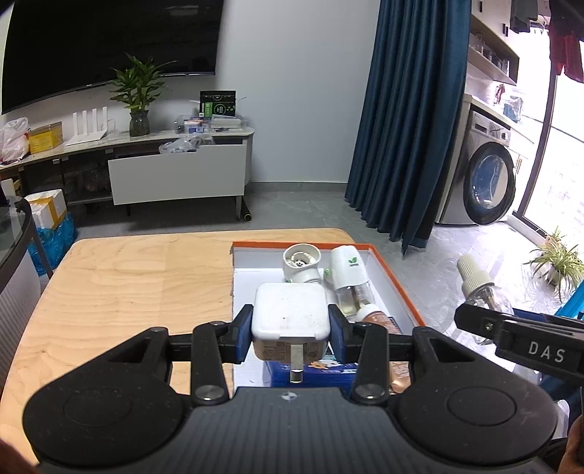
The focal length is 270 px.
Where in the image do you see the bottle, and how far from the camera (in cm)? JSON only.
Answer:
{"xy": [478, 284], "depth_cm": 16.3}

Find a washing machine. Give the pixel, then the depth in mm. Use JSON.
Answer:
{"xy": [485, 182], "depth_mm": 1330}

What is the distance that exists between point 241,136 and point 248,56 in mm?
535

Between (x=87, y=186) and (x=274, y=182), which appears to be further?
(x=274, y=182)

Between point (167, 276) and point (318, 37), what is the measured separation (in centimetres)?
151.1

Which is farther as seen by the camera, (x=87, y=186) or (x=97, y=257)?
(x=87, y=186)

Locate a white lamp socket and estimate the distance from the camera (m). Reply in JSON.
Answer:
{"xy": [301, 263], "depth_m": 0.377}

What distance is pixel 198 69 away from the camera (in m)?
1.103

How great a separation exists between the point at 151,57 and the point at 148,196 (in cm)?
72.2

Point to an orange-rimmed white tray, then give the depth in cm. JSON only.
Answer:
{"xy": [398, 288], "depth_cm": 35.9}

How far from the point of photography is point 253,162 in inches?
62.02

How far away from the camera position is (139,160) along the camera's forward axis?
3.061 feet

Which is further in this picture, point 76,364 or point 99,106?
point 99,106

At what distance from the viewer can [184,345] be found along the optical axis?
9.3cm

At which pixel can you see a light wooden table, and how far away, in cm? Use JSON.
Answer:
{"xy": [139, 281], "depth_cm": 36.5}

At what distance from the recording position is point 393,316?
0.359 m

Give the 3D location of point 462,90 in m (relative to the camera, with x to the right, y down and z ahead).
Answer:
(0.713, -0.666, 0.823)

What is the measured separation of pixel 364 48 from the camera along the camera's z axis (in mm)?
1260

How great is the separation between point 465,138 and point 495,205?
0.440m

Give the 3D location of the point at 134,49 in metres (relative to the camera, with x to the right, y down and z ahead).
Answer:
(-0.789, -1.002, 0.906)

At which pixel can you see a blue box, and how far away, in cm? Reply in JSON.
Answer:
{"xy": [310, 374], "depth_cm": 21.7}

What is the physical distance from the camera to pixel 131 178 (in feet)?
3.145

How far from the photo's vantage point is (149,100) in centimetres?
100.0
